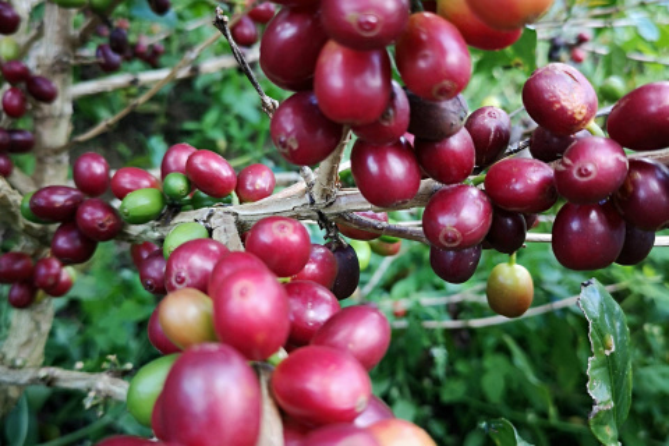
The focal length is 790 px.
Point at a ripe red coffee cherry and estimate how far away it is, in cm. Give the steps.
Location: (321, 385)
Endpoints: (272, 378), (371, 393)
Span in pixels = sqrt((371 - 272)^2 + (393 - 378)^2) = 100 px
Actual span ≈ 1.5 cm
Distance from the camera = focal length * actual span / span in pixels = 790 * 1.5 / 100 = 11.8 cm
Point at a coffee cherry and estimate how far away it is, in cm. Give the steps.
Location: (432, 57)
Endpoints: (416, 14), (449, 98)
Span in pixels = sqrt((449 - 416)^2 + (98 - 14)^2) = 90 px
Actual span ≈ 1.4 cm
Distance from the camera = focal length * actual span / span in pixels = 790 * 1.4 / 90 = 12.3 cm
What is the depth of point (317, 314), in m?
0.131
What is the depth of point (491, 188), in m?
0.143
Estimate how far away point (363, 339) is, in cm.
12.3
